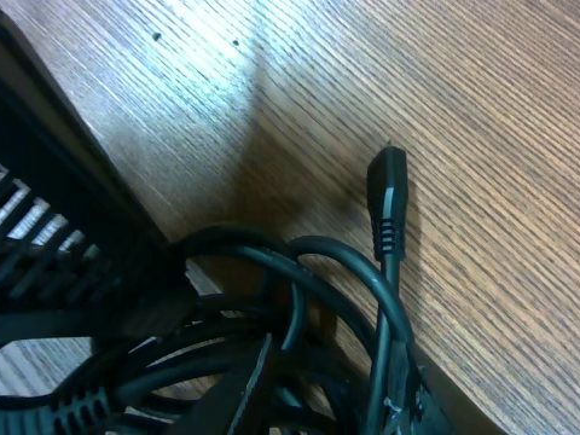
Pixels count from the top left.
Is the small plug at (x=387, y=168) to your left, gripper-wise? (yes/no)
No

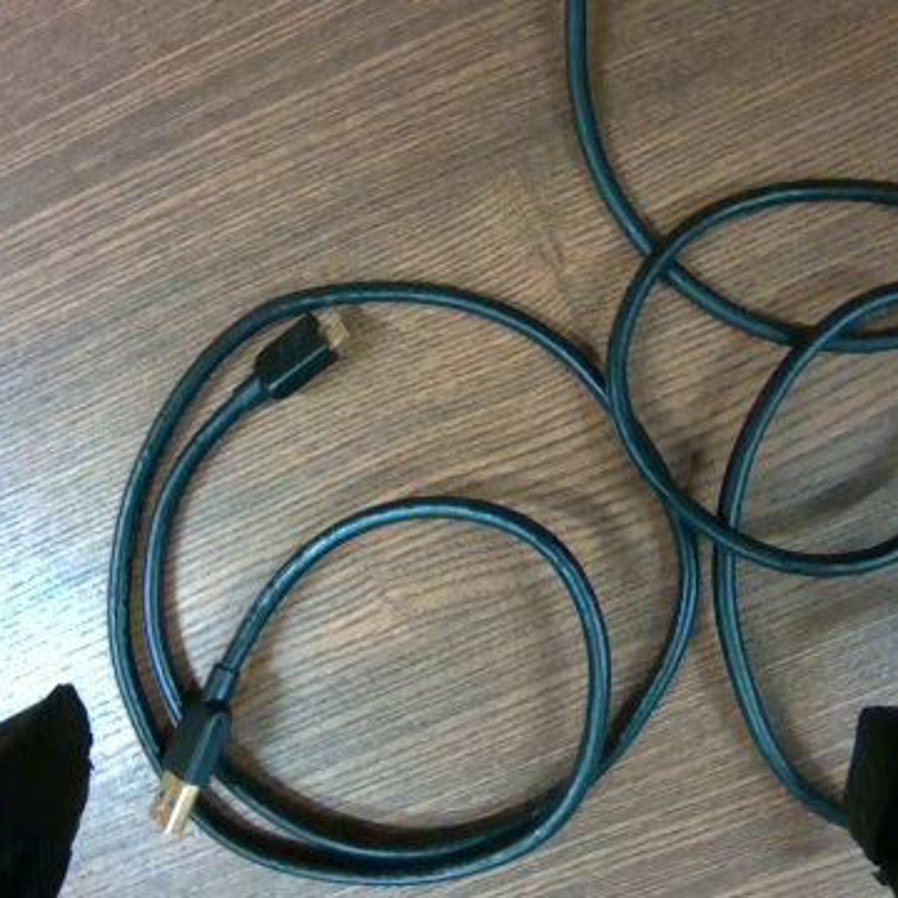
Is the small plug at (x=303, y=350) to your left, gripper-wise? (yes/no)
Yes

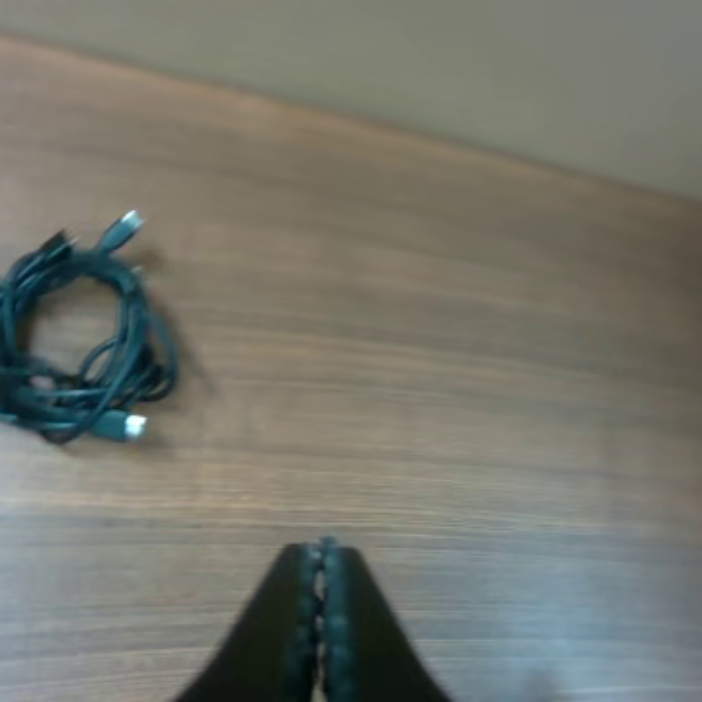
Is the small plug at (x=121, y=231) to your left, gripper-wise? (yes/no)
Yes

